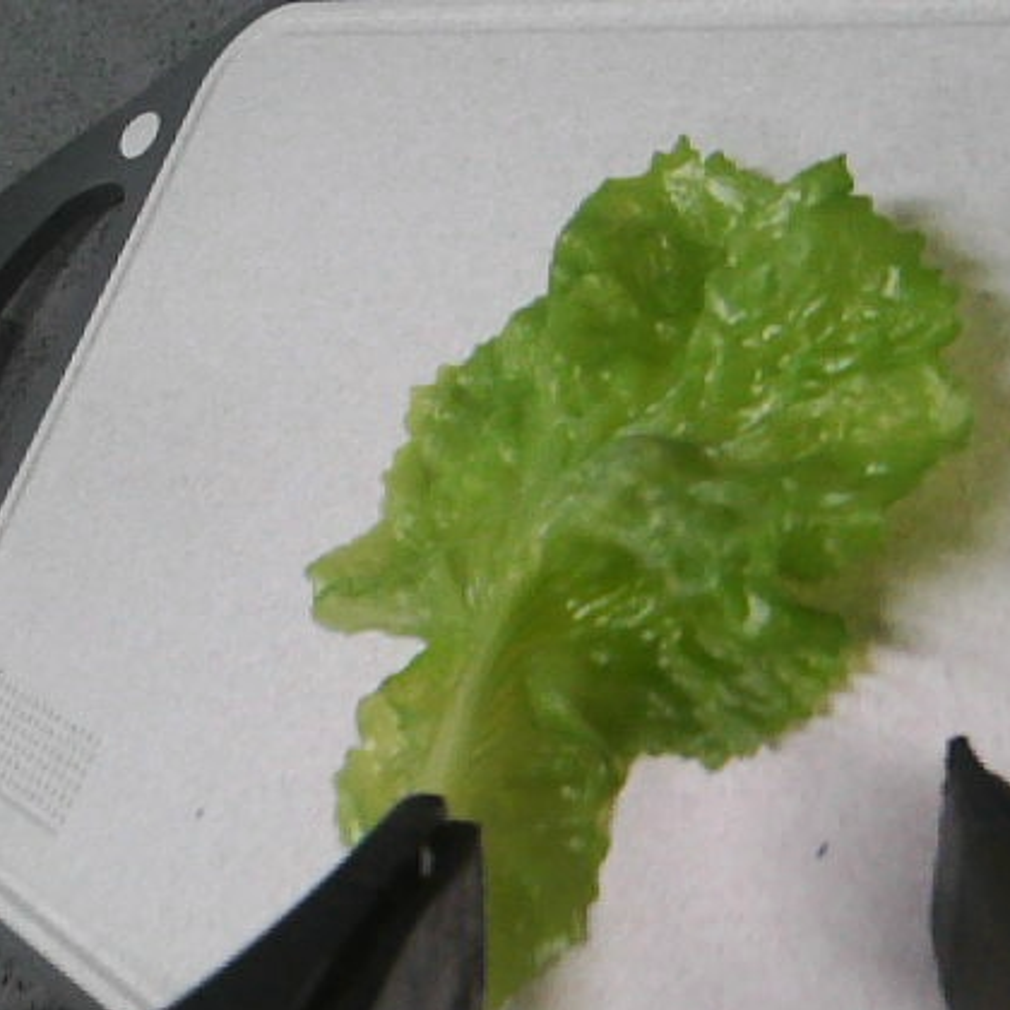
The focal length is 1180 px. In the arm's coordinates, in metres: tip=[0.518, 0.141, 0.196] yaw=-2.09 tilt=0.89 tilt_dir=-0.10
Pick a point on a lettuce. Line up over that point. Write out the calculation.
Lettuce: pixel (688, 434)
Spot straight below the gripper: (922, 941)
Gap right in the image ≈ -0.023 m
Gap up in the image ≈ 0.078 m
Image right, in the arm's axes = (cos(yaw), sin(yaw)) = (cos(-2.09), sin(-2.09)) = (-0.496, -0.868)
Image up, in the arm's axes = (-sin(yaw), cos(yaw)) = (0.868, -0.496)
Move = gap right × image right + gap up × image up = -0.023 × (-0.496, -0.868) + 0.078 × (0.868, -0.496) = (0.079, -0.019) m
Goal = tip + move = (0.518, 0.141) + (0.079, -0.019) = (0.597, 0.122) m
Distance to move = √(0.079² + (-0.019)²) = 0.081 m
Lined up before the move (within 0.02 m)? 0.081 ≥ 0.02, so no
